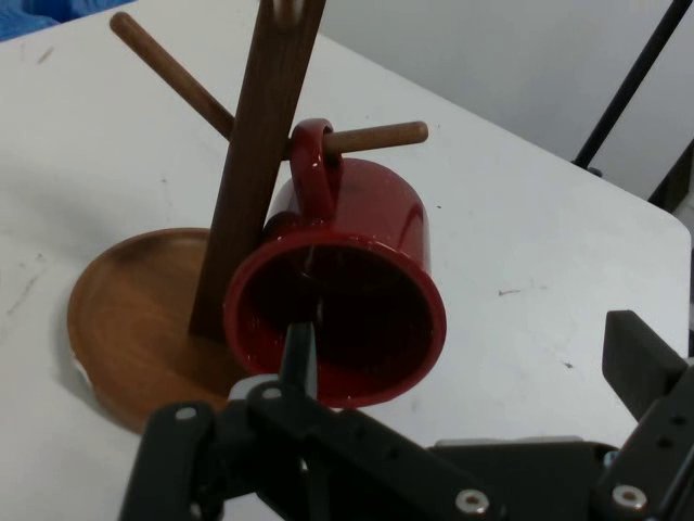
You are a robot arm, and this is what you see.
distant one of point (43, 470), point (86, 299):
Point (86, 299).
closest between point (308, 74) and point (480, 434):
Point (480, 434).
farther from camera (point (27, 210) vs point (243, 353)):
Point (27, 210).
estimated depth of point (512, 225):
58.5 cm.
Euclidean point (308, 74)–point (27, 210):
34.3 cm.
